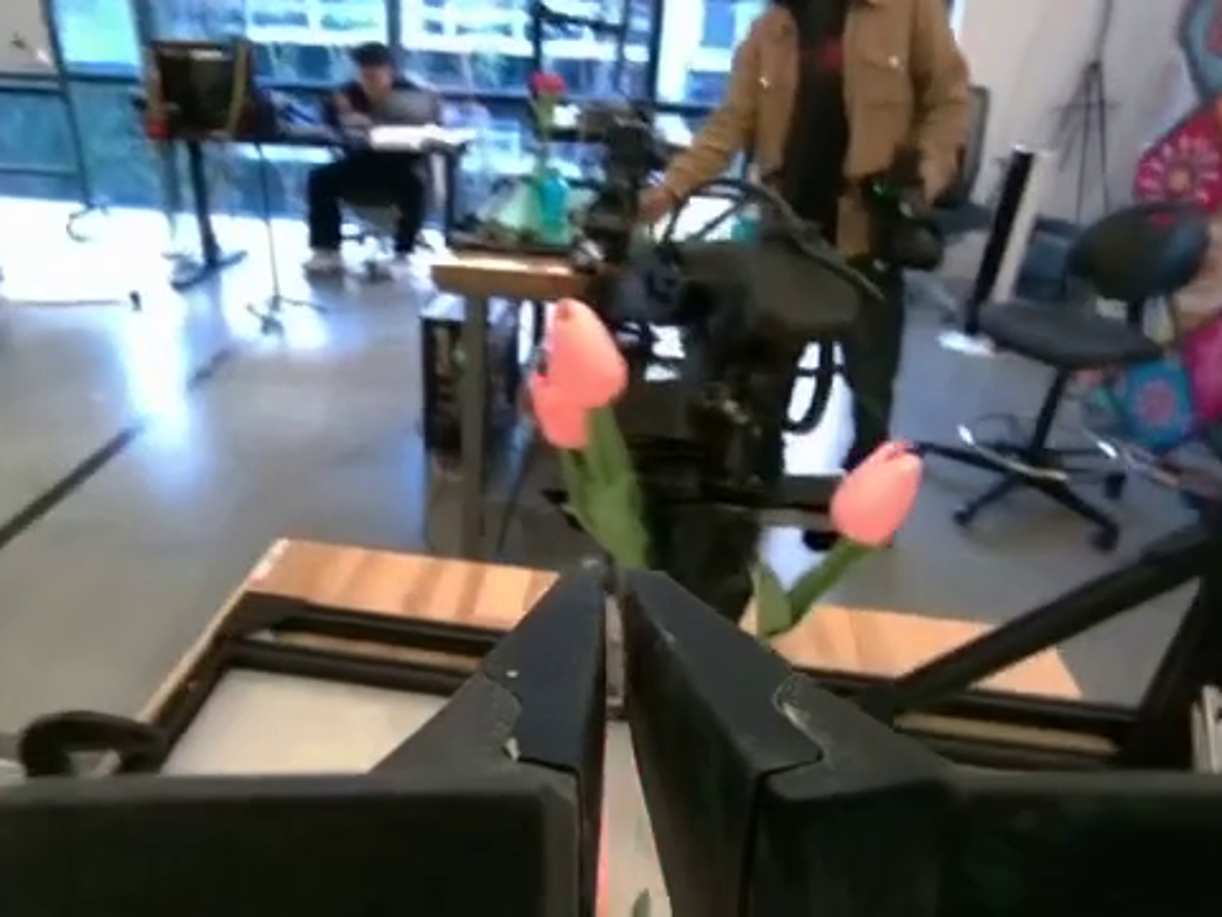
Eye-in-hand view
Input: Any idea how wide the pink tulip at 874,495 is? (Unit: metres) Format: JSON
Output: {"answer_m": 0.032}
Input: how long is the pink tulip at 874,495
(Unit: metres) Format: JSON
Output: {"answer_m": 0.052}
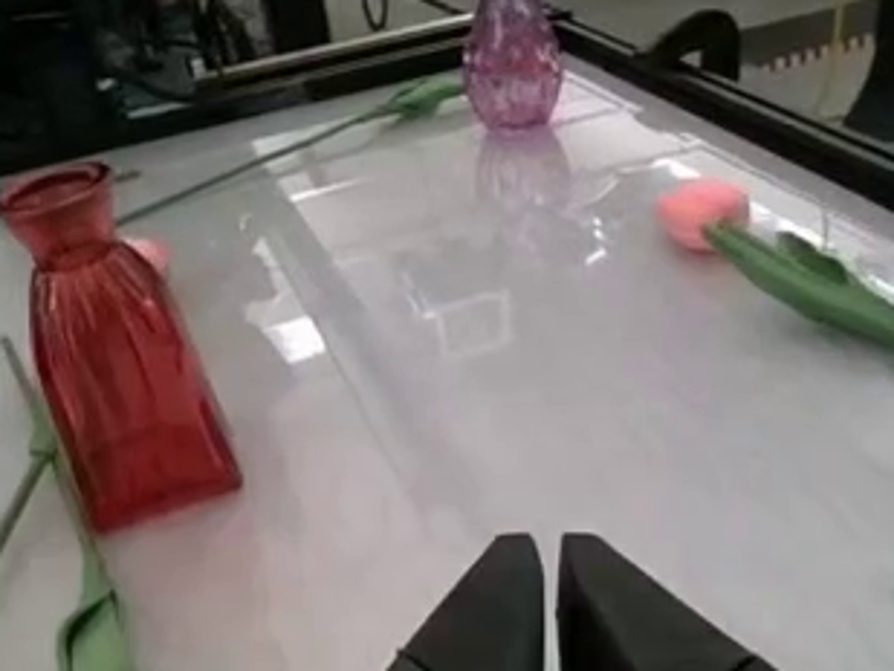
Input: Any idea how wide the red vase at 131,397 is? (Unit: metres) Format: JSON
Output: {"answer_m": 0.046}
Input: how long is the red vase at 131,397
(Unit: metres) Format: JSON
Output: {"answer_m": 0.112}
